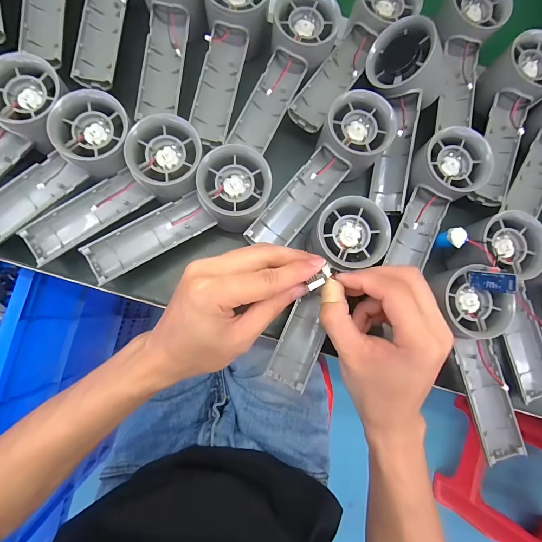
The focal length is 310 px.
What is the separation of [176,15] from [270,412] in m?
0.44

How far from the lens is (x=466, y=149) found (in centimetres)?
26.7

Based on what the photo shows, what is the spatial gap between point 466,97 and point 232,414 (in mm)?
431

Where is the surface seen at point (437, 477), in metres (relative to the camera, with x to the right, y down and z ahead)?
(0.543, 0.674, 1.010)

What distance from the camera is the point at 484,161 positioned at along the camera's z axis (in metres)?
0.26

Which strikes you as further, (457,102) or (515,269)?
(457,102)

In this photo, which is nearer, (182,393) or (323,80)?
(323,80)

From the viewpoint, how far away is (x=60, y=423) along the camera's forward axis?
0.23 m

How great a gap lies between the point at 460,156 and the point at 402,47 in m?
0.11

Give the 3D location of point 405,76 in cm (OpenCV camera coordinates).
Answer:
(11.6, -16.7, 26.7)

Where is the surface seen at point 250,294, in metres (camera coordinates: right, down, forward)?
(-0.014, 0.015, 0.202)

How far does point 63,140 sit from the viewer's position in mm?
236

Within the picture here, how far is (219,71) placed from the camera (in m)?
0.28

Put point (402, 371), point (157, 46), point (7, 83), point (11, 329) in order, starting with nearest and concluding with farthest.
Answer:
point (402, 371) < point (7, 83) < point (157, 46) < point (11, 329)

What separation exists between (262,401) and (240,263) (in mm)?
247

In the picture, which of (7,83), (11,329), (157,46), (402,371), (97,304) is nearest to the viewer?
(402,371)

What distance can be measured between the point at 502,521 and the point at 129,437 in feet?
3.18

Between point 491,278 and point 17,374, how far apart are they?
0.54m

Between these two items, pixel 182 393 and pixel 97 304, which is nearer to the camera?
pixel 182 393

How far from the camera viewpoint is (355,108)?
0.869 feet

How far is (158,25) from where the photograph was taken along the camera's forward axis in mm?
280

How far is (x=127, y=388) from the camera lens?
8.81 inches

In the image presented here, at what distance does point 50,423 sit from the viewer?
0.23 meters
